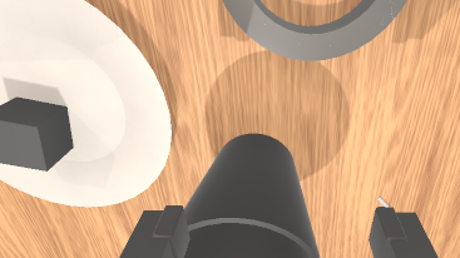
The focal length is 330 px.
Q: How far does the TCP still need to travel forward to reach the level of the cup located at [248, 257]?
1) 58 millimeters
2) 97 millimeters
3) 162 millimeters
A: 1) 58 millimeters
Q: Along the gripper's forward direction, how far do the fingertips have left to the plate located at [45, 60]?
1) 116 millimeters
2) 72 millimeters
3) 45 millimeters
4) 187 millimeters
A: 1) 116 millimeters
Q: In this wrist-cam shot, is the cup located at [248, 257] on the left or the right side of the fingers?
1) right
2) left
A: 2) left
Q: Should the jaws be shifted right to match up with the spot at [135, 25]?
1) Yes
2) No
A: 2) No
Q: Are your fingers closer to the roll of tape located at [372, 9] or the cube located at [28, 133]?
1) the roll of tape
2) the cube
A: 1) the roll of tape
